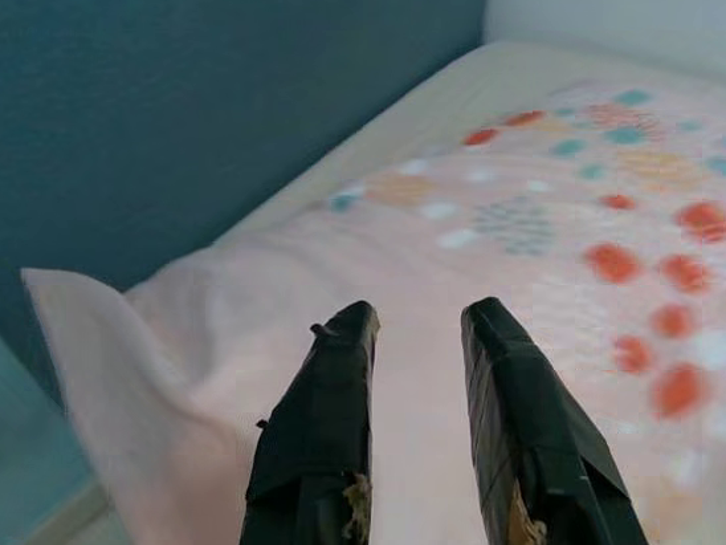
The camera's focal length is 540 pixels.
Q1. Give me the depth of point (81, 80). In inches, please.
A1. about 17in

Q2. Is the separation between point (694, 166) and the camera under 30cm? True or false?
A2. false

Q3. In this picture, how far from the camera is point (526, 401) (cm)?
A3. about 7cm

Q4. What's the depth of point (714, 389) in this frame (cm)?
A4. about 30cm

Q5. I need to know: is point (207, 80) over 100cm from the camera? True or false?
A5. false

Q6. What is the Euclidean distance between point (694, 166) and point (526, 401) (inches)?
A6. about 15in

